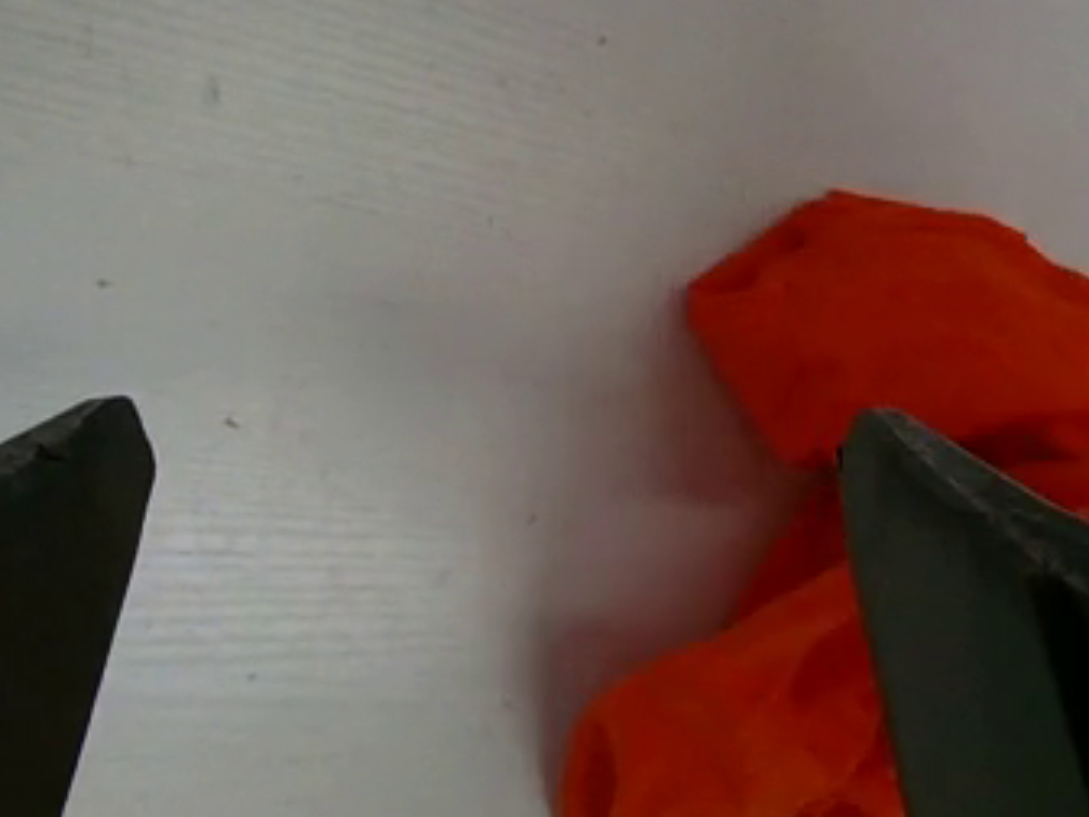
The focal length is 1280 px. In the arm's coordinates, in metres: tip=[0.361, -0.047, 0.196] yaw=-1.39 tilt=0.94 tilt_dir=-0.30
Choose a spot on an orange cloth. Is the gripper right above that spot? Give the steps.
Orange cloth: at (727, 766)
Where the gripper would land: (110, 308)
Gap right in the image ≈ 0.140 m
Gap up in the image ≈ -0.124 m
Image right, in the arm's axes = (cos(yaw), sin(yaw)) = (cos(-1.39), sin(-1.39)) = (0.180, -0.984)
Image up, in the arm's axes = (-sin(yaw), cos(yaw)) = (0.984, 0.180)
Move = gap right × image right + gap up × image up = 0.140 × (0.180, -0.984) + (-0.124) × (0.984, 0.180) = (-0.097, -0.160) m
Goal = tip + move = (0.361, -0.047) + (-0.097, -0.160) = (0.264, -0.207) m
Length of the move = √((-0.097)² + (-0.160)²) = 0.187 m
Lined up (within 0.02 m)? 0.187 ≥ 0.02, so no
